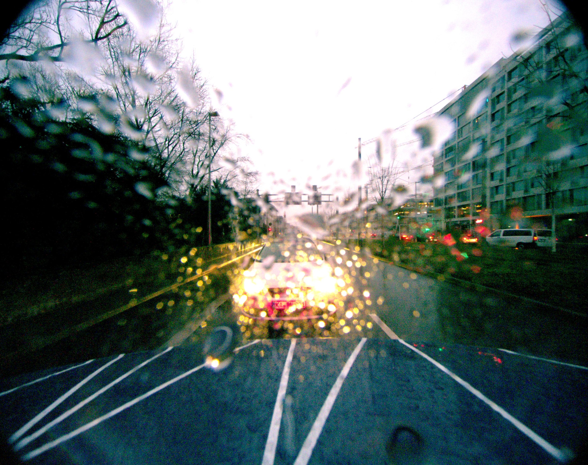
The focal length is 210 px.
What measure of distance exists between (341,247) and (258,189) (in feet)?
57.8

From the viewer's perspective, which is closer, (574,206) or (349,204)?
(349,204)

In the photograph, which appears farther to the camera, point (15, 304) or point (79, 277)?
point (79, 277)

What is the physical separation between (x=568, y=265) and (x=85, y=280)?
53.8 feet

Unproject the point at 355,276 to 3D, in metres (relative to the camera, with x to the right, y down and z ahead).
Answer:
(2.21, 1.54, 7.59)

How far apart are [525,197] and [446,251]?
112 ft

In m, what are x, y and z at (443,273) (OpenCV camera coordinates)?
(5.16, 1.35, 7.20)

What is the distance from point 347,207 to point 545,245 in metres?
16.2

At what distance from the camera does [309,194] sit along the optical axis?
93.9 ft

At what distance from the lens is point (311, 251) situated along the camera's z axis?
17.8ft

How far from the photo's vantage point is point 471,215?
153 ft

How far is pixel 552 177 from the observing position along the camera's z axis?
13.9 metres

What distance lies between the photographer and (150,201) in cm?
812

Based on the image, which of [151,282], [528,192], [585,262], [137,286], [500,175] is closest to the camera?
[137,286]

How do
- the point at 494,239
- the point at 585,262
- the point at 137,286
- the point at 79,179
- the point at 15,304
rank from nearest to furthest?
1. the point at 15,304
2. the point at 137,286
3. the point at 79,179
4. the point at 585,262
5. the point at 494,239

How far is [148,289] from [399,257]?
1131 cm

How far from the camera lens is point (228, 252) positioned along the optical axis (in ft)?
45.9

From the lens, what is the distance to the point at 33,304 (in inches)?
143

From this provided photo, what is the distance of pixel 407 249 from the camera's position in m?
16.3

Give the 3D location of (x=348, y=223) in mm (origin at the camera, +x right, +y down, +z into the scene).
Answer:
(6212, -1324, 23891)

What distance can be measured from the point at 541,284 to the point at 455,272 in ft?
6.27

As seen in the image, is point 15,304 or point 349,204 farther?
point 349,204

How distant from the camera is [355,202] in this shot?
24.0 meters
